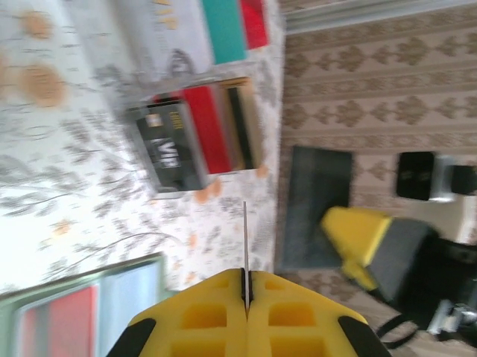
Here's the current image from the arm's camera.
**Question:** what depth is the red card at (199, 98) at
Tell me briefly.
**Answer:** I'd estimate 248 mm.

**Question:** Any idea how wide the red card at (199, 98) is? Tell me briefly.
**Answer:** I'd say 23 mm.

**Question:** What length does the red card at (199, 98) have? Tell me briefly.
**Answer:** I make the red card at (199, 98) about 84 mm.

